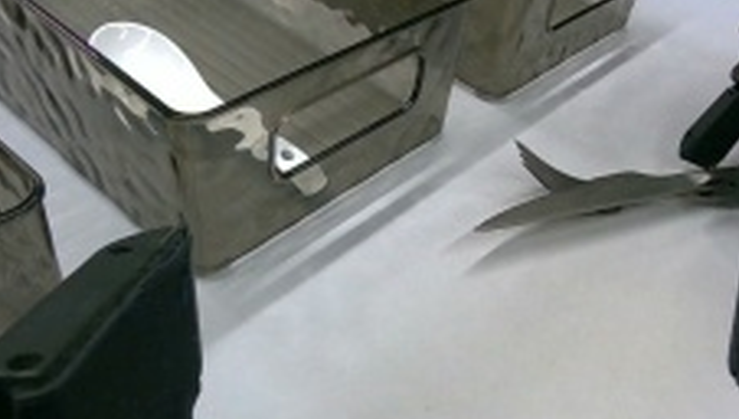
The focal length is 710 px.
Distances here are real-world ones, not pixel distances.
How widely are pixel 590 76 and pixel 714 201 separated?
11.2 centimetres

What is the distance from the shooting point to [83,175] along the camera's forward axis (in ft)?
1.004

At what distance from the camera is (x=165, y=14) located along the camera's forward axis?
40.9 centimetres

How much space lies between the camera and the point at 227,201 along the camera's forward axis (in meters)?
0.255

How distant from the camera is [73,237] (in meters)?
0.284

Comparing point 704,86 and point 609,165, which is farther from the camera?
point 704,86

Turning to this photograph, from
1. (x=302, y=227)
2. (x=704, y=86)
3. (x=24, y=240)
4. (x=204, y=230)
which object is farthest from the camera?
(x=704, y=86)

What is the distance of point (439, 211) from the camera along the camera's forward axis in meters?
0.314

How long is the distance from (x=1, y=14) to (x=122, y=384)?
259 mm

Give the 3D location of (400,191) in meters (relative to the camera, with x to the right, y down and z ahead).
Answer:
(0.014, -0.008, 0.321)

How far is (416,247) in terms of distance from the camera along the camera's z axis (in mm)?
297

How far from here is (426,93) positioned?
317 mm

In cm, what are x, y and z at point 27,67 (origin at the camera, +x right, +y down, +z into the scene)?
(-13.7, -5.7, 29.3)

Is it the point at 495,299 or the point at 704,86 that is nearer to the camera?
the point at 495,299

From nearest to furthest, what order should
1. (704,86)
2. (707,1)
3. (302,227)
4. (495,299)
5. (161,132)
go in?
(161,132)
(495,299)
(302,227)
(704,86)
(707,1)

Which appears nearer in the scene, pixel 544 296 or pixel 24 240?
pixel 24 240

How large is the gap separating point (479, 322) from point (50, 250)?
5.92 inches

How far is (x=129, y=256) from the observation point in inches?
3.46

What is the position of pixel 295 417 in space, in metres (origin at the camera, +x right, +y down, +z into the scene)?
(-0.024, 0.069, 0.235)

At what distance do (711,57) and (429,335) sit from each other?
0.988 feet

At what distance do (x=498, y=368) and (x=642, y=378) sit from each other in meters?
0.055

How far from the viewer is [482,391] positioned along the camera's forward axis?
24.8 centimetres

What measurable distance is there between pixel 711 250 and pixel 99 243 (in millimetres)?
261
